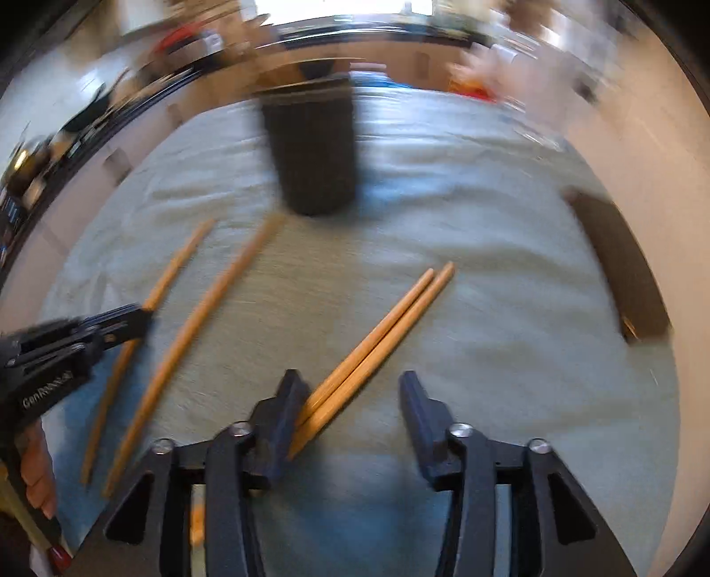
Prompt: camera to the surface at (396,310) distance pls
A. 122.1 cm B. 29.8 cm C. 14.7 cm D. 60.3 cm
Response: C

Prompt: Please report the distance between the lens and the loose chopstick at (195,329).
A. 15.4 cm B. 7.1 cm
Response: A

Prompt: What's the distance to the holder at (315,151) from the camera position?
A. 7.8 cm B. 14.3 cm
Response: B

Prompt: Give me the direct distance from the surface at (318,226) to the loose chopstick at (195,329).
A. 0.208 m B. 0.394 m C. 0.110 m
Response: C

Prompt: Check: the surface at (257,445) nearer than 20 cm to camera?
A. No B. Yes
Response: B

